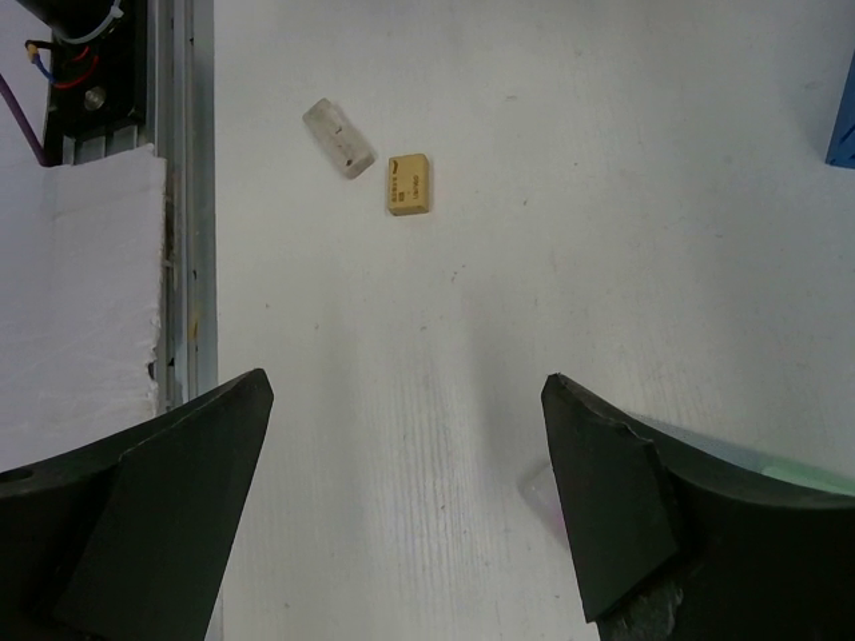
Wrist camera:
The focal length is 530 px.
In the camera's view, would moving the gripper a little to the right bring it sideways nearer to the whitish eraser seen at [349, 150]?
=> No
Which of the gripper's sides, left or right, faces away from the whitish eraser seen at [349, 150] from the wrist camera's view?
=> Right
